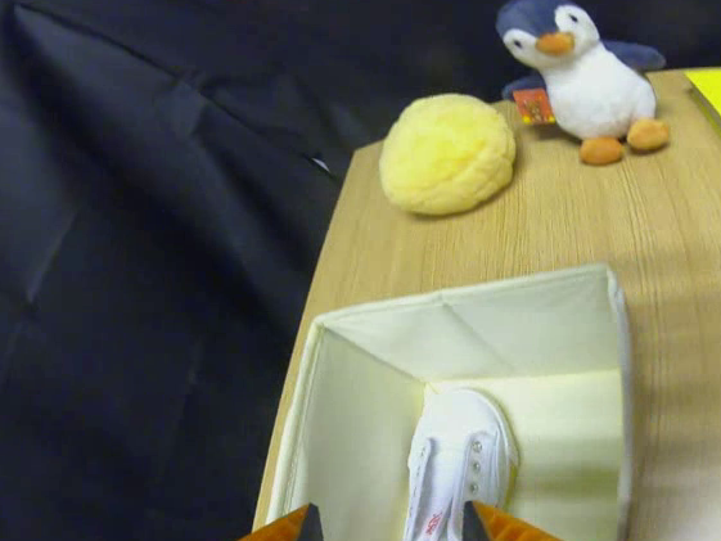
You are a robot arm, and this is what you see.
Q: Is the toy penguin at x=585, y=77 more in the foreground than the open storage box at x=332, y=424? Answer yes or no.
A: No.
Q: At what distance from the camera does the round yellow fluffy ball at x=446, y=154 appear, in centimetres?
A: 41.5
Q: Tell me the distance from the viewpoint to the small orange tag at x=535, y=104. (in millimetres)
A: 412
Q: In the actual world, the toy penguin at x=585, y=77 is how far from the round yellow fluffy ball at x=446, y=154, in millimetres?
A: 178
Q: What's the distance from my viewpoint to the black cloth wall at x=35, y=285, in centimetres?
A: 65.8
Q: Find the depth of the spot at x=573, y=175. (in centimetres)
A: 41.6
